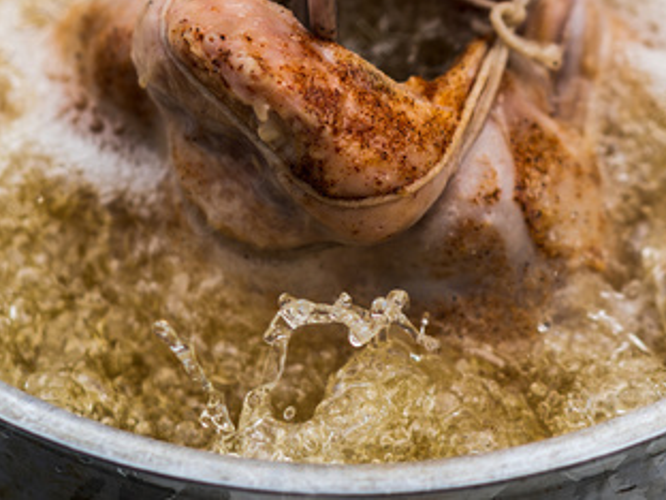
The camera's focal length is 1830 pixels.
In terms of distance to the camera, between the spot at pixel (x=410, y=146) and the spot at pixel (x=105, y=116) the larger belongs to the spot at pixel (x=105, y=116).
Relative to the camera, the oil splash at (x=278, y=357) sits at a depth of 59.1 centimeters.
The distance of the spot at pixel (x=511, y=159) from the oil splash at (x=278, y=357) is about 9.9 centimeters.
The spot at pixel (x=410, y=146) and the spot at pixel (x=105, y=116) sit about 13.4 centimeters from each other.
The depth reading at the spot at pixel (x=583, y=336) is 60.9 centimeters.
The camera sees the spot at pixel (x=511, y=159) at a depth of 59.4 centimeters.
